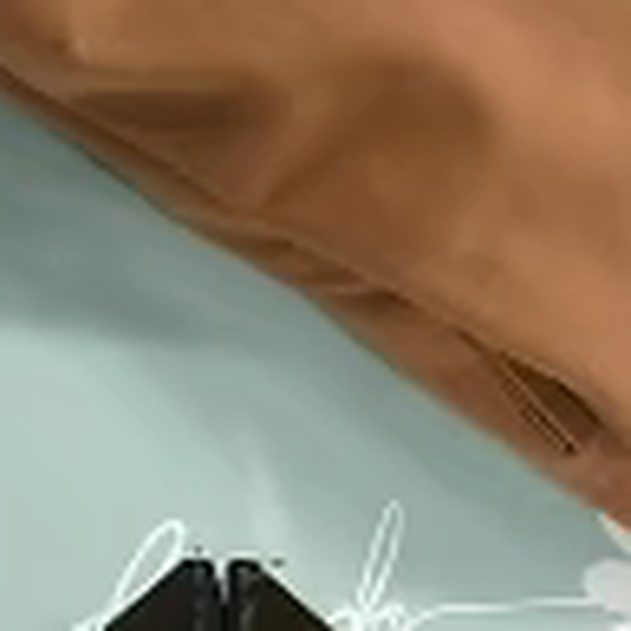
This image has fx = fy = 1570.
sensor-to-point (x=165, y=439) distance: 33.4 cm
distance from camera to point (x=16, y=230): 31.4 cm
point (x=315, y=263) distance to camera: 35.9 cm
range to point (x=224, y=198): 33.0 cm
